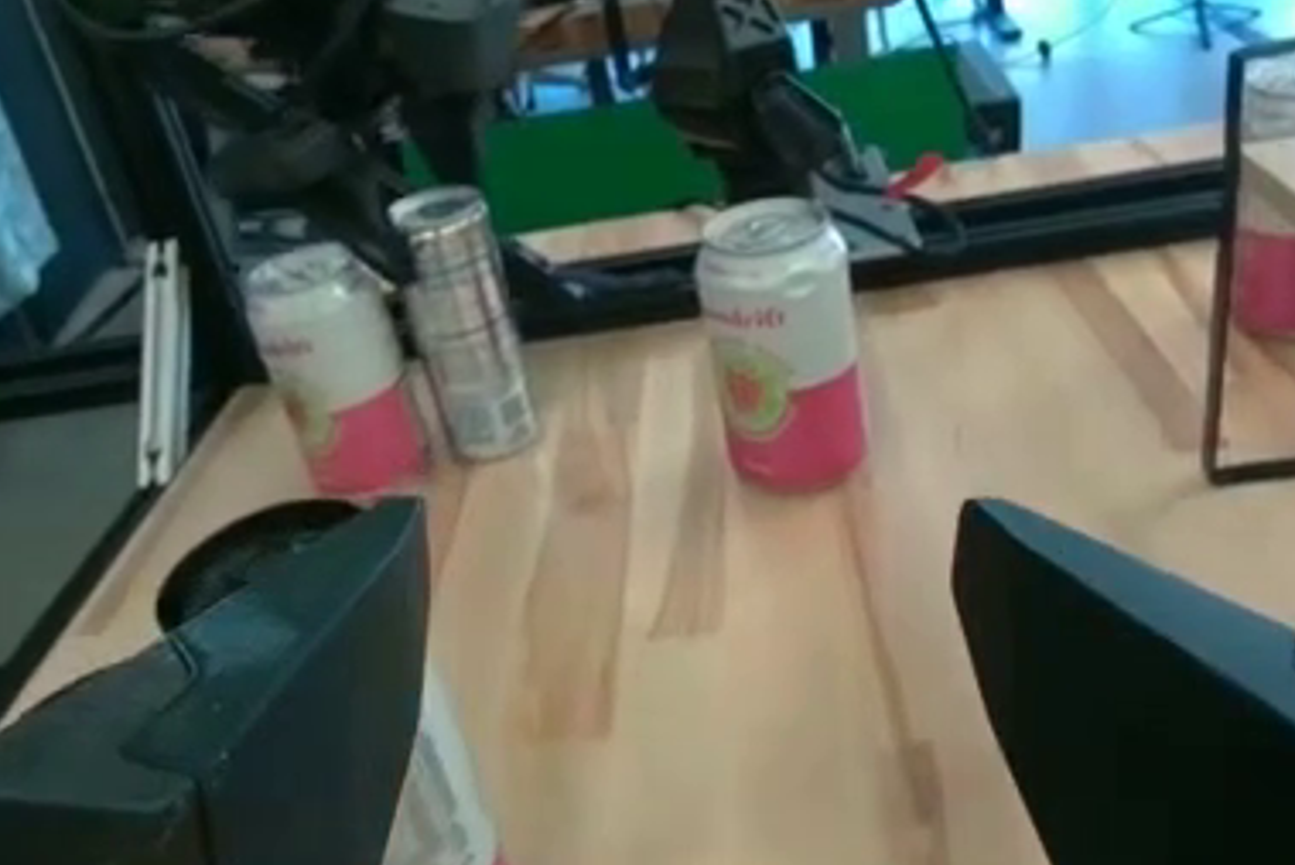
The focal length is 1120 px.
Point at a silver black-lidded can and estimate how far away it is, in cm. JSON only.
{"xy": [442, 220], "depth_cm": 54.0}
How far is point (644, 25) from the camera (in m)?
1.616
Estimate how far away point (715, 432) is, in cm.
56.8
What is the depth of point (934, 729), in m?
0.377
